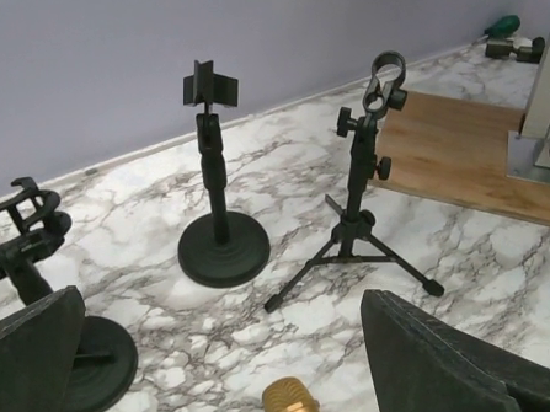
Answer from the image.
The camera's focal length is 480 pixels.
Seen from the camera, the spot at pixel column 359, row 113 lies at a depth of 30.4 inches.
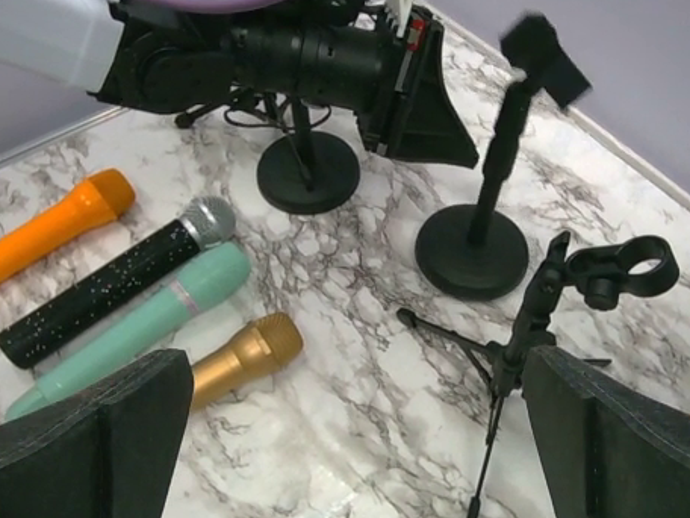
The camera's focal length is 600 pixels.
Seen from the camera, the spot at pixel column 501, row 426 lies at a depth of 19.0 inches.
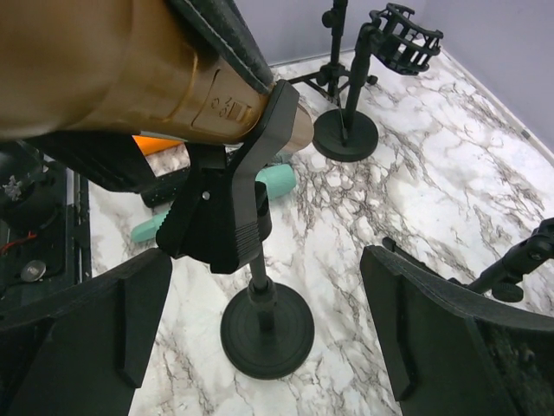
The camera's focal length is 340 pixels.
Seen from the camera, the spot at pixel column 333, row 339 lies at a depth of 15.6 inches.
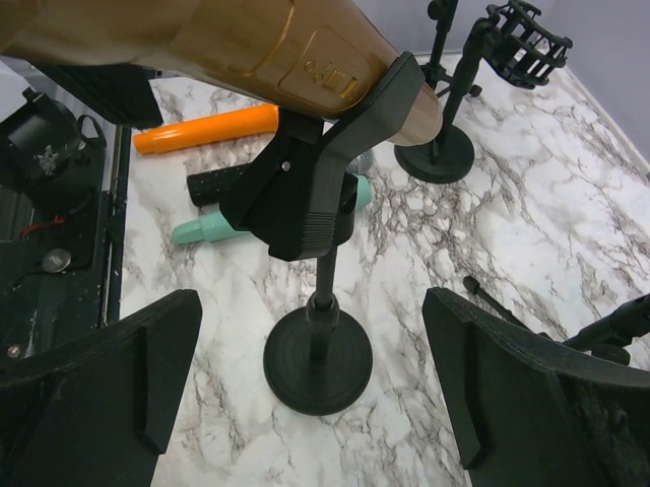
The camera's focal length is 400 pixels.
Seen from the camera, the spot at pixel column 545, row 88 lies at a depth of 25.5 inches.
